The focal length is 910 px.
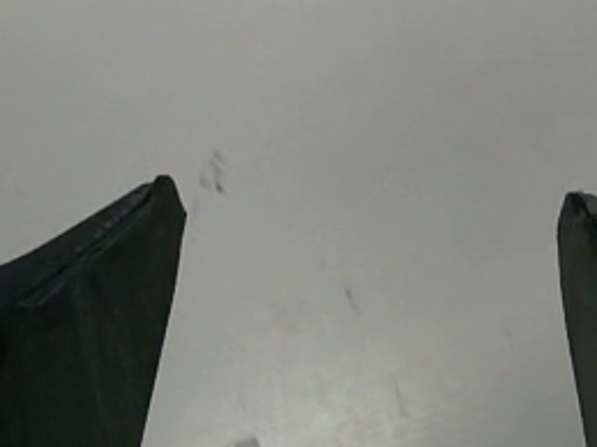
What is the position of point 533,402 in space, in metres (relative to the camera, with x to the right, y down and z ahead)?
(0.119, 0.089, 0.459)

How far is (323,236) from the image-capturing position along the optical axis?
50.0cm

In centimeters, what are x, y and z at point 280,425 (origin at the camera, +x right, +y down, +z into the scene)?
(-0.8, 10.1, 48.1)

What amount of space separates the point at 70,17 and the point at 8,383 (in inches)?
19.83

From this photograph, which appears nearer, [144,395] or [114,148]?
[144,395]

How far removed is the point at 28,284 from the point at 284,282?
15.52 inches

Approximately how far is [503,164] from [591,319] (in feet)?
1.226

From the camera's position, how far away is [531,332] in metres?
0.467

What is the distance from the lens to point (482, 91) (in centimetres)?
50.3

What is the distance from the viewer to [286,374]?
0.486 m

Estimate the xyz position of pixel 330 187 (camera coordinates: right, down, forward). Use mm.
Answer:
(19, -21, 506)

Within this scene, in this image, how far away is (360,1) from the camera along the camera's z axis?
0.530 meters

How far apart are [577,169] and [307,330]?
6.67 inches

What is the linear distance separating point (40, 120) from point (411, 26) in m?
0.226

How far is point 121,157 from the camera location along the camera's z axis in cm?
53.3

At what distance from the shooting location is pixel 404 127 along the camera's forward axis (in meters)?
0.506

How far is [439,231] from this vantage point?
0.488m

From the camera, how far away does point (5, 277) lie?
0.108 meters

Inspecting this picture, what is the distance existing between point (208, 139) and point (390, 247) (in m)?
0.123
